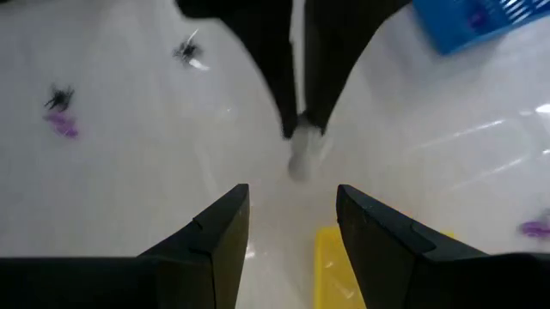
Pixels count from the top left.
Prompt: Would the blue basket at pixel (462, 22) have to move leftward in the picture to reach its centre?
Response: yes

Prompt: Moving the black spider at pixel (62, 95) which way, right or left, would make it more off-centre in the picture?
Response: left

